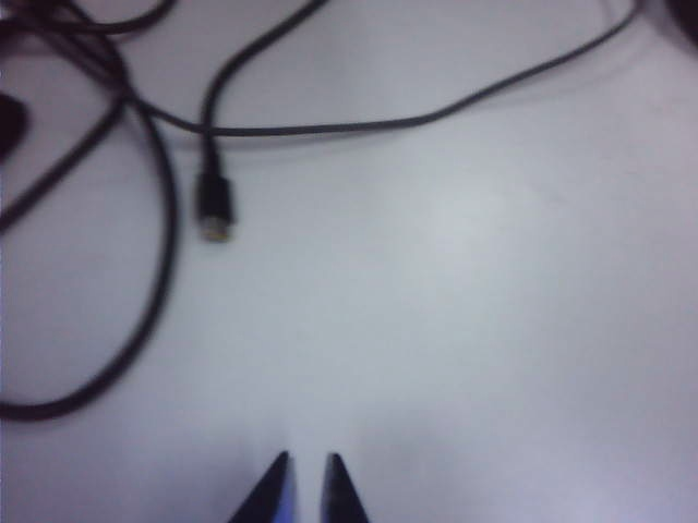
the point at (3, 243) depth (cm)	17
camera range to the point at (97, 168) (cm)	18
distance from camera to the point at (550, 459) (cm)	14
